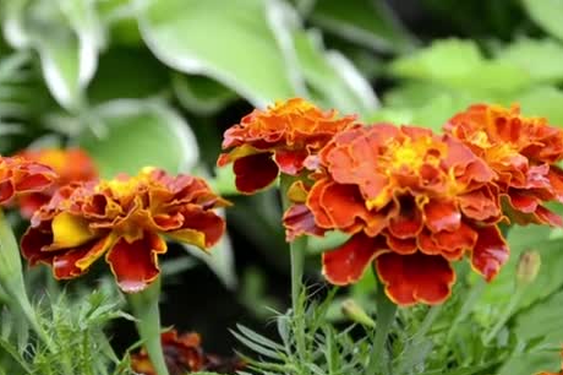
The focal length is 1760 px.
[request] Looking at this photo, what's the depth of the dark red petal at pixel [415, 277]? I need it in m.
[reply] 0.426 meters
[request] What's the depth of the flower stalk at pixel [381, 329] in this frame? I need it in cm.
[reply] 45.6 centimeters
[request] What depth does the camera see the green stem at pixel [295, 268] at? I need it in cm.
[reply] 46.8 centimeters
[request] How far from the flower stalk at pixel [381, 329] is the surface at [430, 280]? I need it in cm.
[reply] 3.5 centimeters
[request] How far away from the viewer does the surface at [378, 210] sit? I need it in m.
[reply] 0.423 meters
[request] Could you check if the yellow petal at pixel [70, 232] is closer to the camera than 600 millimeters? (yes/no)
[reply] Yes
